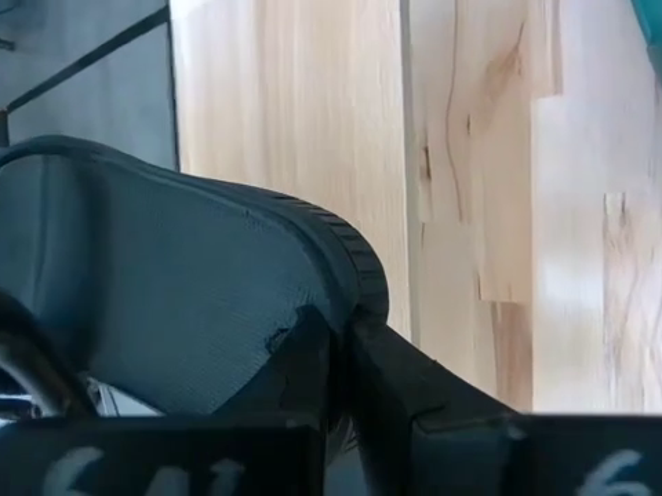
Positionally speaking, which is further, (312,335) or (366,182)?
(366,182)

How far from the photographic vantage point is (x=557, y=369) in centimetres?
33.7

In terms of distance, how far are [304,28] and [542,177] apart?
0.198 m

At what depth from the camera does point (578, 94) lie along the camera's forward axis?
31.5cm

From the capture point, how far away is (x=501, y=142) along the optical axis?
13.68 inches

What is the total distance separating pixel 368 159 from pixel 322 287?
6.09 inches

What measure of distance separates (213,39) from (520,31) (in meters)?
0.222

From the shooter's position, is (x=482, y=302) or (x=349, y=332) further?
(x=482, y=302)

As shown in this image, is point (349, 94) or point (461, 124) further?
point (461, 124)

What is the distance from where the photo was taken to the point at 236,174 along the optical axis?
0.315m

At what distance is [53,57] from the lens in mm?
2686

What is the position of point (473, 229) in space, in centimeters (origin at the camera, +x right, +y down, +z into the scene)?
(11.3, -1.5, 36.5)

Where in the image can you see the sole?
(186,255)

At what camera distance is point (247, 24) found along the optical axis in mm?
292

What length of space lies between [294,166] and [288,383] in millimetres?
226

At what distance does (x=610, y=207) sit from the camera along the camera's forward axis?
0.310m

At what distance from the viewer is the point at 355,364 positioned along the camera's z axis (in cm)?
8.6

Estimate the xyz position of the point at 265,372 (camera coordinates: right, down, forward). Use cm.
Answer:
(-1.1, 2.0, 7.1)
